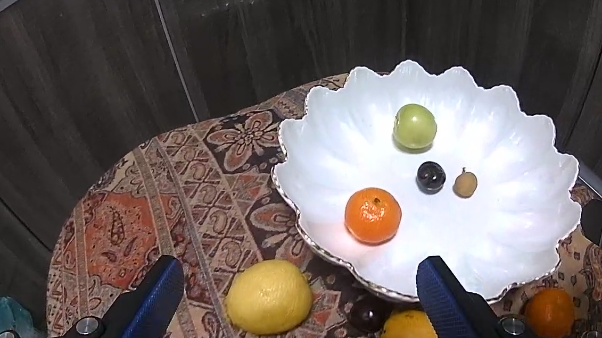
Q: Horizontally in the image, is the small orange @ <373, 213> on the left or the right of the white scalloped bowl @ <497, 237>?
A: Left.
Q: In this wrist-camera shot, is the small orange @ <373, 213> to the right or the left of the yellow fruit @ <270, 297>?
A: Right.
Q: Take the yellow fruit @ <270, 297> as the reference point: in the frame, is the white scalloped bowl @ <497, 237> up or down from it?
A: Up.
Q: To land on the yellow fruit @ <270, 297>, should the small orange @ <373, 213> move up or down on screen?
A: Down.
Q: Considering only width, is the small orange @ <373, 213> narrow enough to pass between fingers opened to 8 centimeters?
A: Yes.
